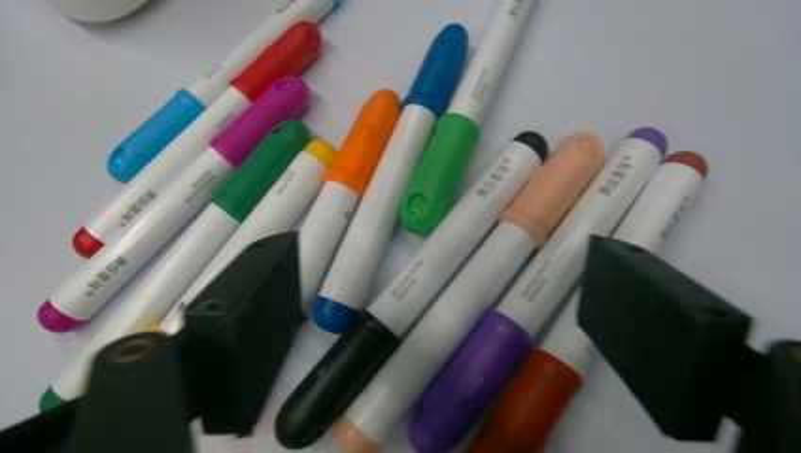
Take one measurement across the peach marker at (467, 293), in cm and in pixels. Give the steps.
Physical size ~ 1.3 cm
Edges: (452, 281), (484, 306)
Apparent size = sqrt((484 - 452)**2 + (306 - 281)**2) = 41 px
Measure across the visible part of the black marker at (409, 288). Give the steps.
Physical size ~ 1.3 cm
Edges: (396, 277), (428, 303)
Apparent size = sqrt((428 - 396)**2 + (303 - 277)**2) = 41 px
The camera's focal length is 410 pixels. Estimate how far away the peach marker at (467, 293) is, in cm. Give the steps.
Distance = focal length * physical size / apparent size = 410 * 1.3 / 41 = 13.0 cm
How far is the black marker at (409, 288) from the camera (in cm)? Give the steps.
Distance = focal length * physical size / apparent size = 410 * 1.3 / 41 = 13.0 cm
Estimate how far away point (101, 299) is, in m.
0.157
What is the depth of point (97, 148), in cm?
19.2
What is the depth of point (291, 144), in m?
0.165
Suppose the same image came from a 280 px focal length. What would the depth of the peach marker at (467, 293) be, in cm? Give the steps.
Distance = focal length * physical size / apparent size = 280 * 1.3 / 41 = 8.9 cm
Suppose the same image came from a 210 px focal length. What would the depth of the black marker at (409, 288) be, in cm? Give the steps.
Distance = focal length * physical size / apparent size = 210 * 1.3 / 41 = 6.7 cm
